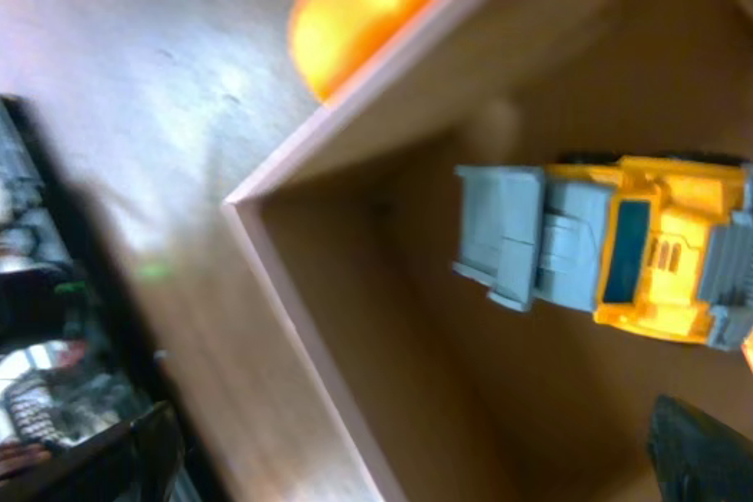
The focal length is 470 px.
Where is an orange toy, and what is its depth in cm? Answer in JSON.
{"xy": [340, 29], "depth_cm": 19.6}
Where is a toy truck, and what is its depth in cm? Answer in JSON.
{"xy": [627, 237], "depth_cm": 13.9}
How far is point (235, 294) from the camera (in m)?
0.340
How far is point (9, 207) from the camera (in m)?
0.424
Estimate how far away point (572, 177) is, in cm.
14.9
